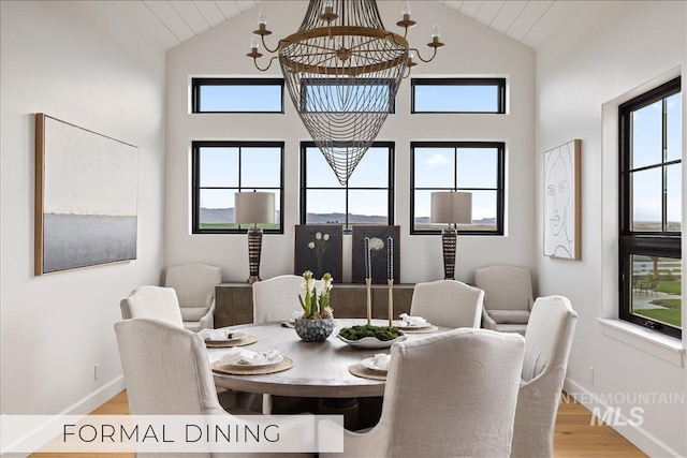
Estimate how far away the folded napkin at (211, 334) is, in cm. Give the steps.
Edges: (199, 333), (227, 334)
Physical span ≈ 13.9 cm
Apparent span = √((227 − 199)² + (334 − 333)²) = 28 px
Focal length ≈ 560 px
Distance from the camera = focal length × physical span / apparent span = 560 × 13.9 / 28 = 278.0 cm
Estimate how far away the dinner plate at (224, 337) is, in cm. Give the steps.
Edges: (202, 334), (246, 336)
Physical span ≈ 21.6 cm
Apparent span = √((246 − 202)² + (336 − 334)²) = 44 px
Distance from the camera = focal length × physical span / apparent span = 560 × 21.6 / 44 = 274.9 cm
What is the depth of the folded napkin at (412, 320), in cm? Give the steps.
Edges: (399, 316), (430, 324)
Physical span ≈ 17.7 cm
Apparent span = √((430 − 399)² + (324 − 316)²) = 32 px
Distance from the camera = focal length × physical span / apparent span = 560 × 17.7 / 32 = 309.8 cm
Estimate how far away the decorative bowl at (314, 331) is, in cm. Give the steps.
Edges: (294, 327), (334, 328)
Physical span ≈ 19.3 cm
Apparent span = √((334 − 294)² + (328 − 327)²) = 40 px
Distance from the camera = focal length × physical span / apparent span = 560 × 19.3 / 40 = 270.2 cm
